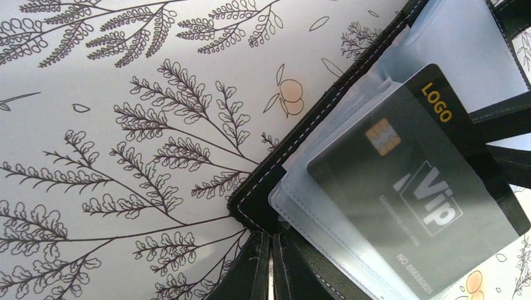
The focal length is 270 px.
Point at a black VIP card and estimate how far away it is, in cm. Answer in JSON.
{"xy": [406, 172], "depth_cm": 9.4}
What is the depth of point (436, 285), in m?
0.11
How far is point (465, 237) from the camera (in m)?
0.10
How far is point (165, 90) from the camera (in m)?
0.09
